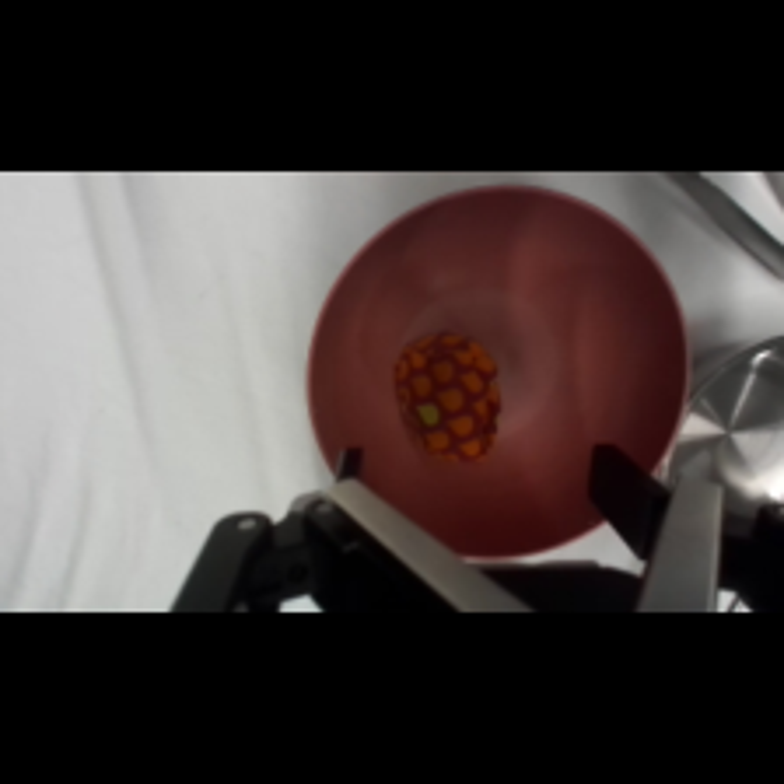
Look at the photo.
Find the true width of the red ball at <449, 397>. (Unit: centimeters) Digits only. 5.3
